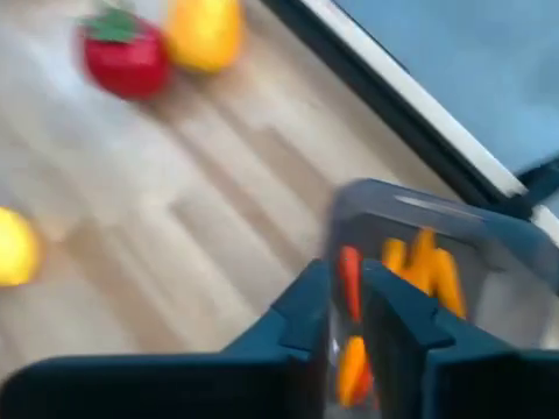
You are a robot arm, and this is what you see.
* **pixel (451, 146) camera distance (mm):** 284
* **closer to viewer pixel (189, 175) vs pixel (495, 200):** pixel (495, 200)
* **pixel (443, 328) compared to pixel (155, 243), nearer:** pixel (443, 328)
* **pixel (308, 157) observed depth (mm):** 314
